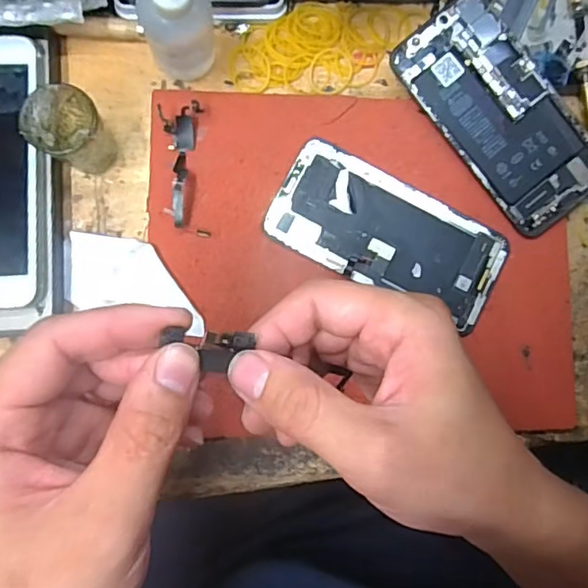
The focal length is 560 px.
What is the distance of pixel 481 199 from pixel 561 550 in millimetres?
201

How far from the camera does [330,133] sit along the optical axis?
33.6 centimetres

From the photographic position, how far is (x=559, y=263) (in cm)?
33.1

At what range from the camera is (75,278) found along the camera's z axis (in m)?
0.33

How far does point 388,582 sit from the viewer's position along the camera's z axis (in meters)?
0.35

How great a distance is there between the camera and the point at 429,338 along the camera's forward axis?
0.20 metres

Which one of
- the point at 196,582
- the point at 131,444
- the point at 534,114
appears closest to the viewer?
the point at 131,444

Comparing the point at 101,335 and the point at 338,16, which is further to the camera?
the point at 338,16

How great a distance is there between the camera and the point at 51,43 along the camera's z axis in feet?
1.11

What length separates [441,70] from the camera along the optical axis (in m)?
0.32

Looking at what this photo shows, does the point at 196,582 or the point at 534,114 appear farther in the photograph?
the point at 196,582

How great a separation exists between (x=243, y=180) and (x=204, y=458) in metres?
0.16

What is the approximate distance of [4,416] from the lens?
191 mm

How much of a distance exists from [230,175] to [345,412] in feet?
0.62

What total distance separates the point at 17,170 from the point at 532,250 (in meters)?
0.30

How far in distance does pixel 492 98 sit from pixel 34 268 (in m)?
0.28

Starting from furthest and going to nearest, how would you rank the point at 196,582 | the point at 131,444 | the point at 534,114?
the point at 196,582 > the point at 534,114 > the point at 131,444

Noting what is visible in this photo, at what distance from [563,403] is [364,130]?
0.21 m

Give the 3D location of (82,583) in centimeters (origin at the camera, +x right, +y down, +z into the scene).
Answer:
(-6.5, 9.0, 18.3)

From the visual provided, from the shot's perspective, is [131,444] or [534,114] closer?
[131,444]

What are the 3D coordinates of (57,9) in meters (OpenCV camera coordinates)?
(-0.124, -0.151, 0.310)

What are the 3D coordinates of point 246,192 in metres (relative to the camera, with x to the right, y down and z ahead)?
(-0.027, -0.060, 0.336)

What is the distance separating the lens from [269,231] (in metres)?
0.33
